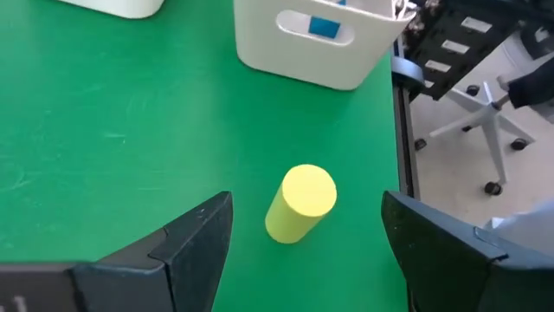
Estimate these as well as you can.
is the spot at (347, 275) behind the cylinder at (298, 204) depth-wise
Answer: Yep
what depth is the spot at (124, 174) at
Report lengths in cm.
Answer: Approximately 19.1 centimeters
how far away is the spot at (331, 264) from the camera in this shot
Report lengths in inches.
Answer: Approximately 7.7 inches
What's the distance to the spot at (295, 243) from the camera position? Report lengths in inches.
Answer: Approximately 7.7 inches
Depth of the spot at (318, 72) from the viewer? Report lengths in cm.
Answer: Approximately 24.9 centimeters
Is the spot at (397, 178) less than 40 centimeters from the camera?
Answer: Yep
